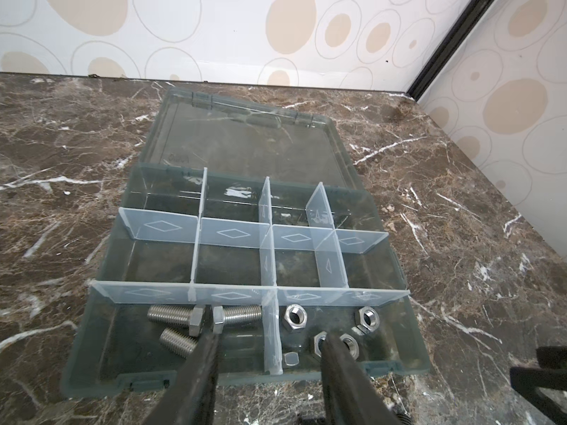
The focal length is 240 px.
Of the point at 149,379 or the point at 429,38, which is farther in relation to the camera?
the point at 429,38

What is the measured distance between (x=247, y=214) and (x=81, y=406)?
0.225m

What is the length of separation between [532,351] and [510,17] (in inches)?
24.21

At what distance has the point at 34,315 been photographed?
19.8 centimetres

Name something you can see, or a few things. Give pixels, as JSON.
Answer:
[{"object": "organizer box", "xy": [89, 383]}]

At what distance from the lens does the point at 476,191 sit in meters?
0.504

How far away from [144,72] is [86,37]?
0.294 ft

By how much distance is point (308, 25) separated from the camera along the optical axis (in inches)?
19.02

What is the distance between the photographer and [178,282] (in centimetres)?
24.6

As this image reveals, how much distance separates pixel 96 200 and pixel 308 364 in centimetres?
29.1

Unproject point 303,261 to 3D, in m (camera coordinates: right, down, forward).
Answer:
(0.024, 0.058, 0.303)

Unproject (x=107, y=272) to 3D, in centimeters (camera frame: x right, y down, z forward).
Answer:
(-15.2, 4.8, 19.7)

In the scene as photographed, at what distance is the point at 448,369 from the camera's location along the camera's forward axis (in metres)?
0.285

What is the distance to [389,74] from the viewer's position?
651 mm

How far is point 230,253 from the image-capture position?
0.916 feet

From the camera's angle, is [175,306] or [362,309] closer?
[175,306]

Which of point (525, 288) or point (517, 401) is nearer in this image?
point (517, 401)

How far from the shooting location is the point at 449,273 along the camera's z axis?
0.365 m
